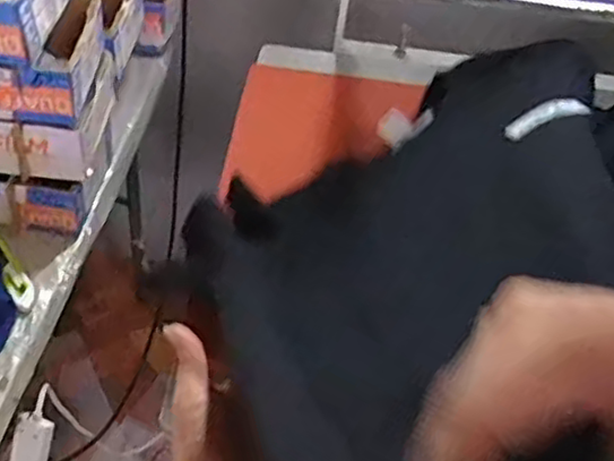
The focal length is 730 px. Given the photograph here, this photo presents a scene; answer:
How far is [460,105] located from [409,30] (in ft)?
1.78

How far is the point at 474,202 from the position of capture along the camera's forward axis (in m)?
0.70

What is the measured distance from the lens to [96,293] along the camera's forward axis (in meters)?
1.77

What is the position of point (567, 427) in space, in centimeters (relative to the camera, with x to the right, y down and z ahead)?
(7.0, 5.4, 20.8)

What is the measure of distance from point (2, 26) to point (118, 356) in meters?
1.16

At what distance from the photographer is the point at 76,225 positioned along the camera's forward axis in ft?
2.94

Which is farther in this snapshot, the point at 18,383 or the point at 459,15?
the point at 459,15

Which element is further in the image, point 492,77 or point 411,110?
point 411,110

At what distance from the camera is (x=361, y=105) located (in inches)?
38.26

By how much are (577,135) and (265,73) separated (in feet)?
1.59

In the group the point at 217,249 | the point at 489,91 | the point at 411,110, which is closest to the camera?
the point at 217,249

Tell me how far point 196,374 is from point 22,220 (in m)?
0.51

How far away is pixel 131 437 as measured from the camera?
5.290 feet

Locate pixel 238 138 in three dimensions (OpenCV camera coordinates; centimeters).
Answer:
(-10.0, -13.1, 103.9)

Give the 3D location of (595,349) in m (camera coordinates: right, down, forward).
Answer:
(0.078, 0.033, 0.210)

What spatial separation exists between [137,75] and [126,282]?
774 millimetres

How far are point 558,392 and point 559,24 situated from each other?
100.5cm

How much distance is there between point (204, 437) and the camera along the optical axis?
1.512 feet

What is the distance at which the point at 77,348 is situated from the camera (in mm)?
1661

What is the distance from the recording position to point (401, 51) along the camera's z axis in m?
1.25

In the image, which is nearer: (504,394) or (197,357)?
(504,394)

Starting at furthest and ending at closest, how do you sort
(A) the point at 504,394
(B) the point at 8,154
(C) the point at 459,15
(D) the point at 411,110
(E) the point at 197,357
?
(C) the point at 459,15 > (D) the point at 411,110 > (B) the point at 8,154 > (E) the point at 197,357 > (A) the point at 504,394

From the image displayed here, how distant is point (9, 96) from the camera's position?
780mm
